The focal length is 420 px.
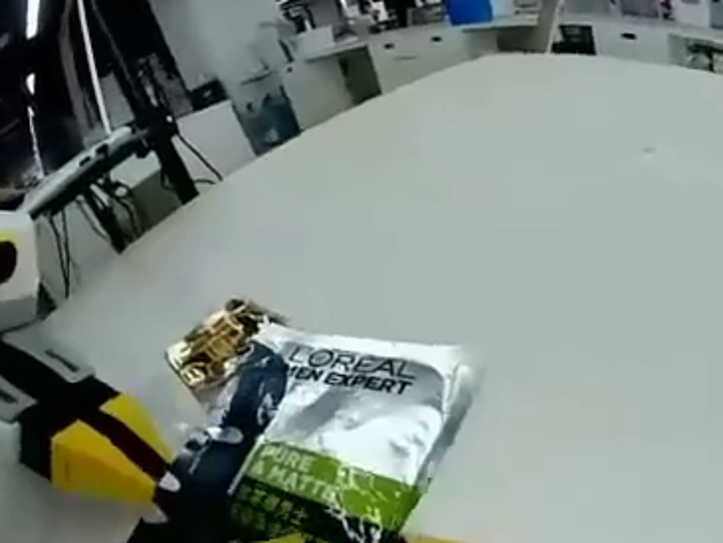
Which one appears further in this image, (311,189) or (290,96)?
(290,96)

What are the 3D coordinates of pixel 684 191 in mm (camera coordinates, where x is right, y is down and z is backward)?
(215, -67, -218)

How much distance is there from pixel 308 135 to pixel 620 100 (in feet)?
1.378

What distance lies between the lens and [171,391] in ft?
0.672

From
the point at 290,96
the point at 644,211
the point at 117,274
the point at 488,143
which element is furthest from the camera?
the point at 290,96

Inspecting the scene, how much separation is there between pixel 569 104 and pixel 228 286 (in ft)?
1.353

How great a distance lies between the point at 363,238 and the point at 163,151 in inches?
20.02

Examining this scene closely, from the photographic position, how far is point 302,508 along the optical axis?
0.414 ft

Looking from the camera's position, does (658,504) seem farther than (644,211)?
No

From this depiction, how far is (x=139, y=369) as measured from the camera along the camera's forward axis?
9.21 inches

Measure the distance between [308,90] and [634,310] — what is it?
141.67 inches

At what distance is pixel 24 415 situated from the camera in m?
0.129

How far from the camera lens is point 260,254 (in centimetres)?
30.2

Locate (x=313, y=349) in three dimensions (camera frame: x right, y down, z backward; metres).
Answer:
(-0.023, 0.037, -0.195)

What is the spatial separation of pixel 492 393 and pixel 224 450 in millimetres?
112

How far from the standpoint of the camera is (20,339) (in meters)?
0.175

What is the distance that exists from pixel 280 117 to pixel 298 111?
37.6 cm

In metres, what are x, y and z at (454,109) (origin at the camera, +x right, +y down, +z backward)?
(0.112, -0.204, -0.483)

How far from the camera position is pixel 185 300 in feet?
0.942

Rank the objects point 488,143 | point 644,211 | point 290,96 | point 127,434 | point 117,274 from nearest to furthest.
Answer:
1. point 127,434
2. point 644,211
3. point 488,143
4. point 117,274
5. point 290,96

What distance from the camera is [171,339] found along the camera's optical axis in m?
0.249

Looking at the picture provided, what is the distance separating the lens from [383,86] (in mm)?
2741
